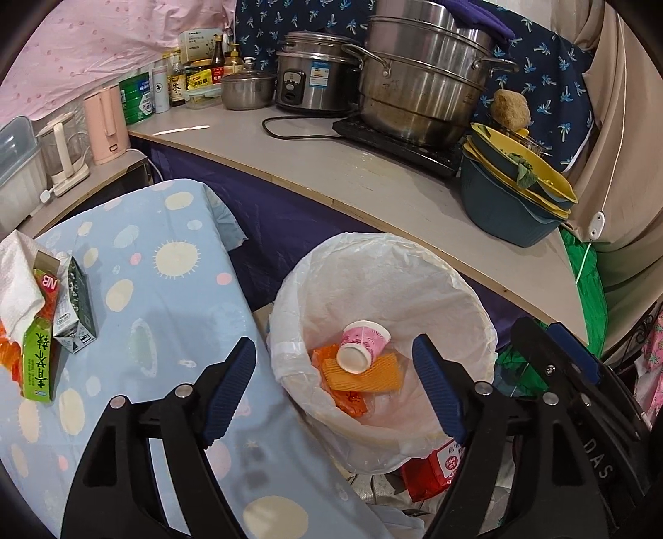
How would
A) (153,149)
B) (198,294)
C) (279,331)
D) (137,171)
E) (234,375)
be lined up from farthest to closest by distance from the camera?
(153,149) > (137,171) > (198,294) > (279,331) > (234,375)

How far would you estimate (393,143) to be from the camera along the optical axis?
17.80 inches

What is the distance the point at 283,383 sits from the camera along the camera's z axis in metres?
0.19

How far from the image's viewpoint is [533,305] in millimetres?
281

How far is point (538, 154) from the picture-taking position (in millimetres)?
413

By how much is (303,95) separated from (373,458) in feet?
2.53

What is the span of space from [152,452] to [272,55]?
4.224 ft

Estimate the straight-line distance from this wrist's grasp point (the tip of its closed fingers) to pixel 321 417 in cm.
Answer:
9.5

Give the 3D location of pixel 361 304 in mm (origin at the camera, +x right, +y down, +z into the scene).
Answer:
(46, 55, 400)

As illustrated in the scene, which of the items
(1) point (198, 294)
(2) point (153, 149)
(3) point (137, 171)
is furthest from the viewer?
(2) point (153, 149)

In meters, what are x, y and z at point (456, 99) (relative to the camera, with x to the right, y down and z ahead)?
(0.239, -0.328, 0.369)

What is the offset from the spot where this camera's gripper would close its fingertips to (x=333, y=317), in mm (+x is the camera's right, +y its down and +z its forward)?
(3, 42, 269)

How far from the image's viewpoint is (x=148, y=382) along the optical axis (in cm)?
18.5

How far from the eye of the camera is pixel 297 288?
0.23 m

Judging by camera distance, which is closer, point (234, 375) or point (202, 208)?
point (234, 375)

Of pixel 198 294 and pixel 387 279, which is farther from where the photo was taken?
pixel 387 279

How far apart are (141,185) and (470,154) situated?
32.37 inches

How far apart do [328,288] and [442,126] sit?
39.7 cm

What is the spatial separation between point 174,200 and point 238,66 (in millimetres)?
806

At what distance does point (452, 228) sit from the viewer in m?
0.36

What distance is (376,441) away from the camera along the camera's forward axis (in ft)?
0.56

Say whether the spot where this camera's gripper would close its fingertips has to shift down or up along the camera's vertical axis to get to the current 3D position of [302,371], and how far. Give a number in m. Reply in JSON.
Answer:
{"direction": "down", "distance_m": 0.045}

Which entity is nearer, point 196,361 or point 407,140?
point 196,361

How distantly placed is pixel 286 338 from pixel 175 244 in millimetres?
225

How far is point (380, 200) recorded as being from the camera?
0.38 metres

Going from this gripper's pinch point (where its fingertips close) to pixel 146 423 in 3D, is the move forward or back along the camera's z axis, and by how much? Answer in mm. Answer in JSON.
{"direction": "back", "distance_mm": 75}

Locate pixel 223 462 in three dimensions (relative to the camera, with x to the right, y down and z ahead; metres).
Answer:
(-0.094, 0.167, 0.159)
